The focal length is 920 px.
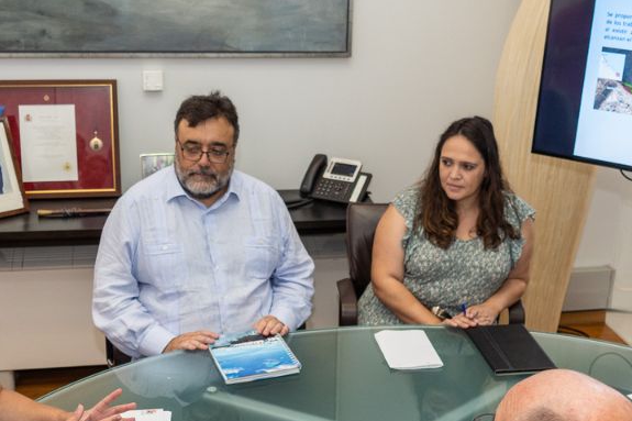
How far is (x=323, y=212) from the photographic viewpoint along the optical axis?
3844 millimetres

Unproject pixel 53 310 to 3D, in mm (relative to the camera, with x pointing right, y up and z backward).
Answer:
(-1094, -420, -3930)

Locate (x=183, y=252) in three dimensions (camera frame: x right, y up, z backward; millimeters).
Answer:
(-434, -139, -3064)

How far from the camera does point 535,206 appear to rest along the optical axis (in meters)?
3.82

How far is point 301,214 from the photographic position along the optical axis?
3809mm

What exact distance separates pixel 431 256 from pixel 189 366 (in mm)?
949

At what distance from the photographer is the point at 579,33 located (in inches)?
134

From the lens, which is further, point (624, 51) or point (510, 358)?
point (624, 51)

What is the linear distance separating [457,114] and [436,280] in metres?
1.32

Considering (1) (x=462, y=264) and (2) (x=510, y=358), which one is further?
(1) (x=462, y=264)

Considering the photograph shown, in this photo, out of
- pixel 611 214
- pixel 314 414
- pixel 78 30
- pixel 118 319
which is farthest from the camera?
pixel 611 214

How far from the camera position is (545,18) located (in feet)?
12.0

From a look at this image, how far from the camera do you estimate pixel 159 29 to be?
150 inches

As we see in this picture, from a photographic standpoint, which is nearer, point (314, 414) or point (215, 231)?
point (314, 414)

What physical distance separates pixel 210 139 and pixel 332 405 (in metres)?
1.03

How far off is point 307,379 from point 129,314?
79 cm

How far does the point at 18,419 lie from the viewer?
7.36 feet

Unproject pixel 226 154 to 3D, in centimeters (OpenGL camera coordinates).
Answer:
(-28, 18, -300)

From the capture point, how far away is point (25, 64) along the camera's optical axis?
3790 millimetres

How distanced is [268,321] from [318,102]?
1470 millimetres

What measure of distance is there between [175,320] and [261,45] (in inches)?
53.3

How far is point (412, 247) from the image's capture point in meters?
3.09

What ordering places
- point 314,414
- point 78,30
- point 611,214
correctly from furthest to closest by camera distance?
point 611,214 > point 78,30 > point 314,414
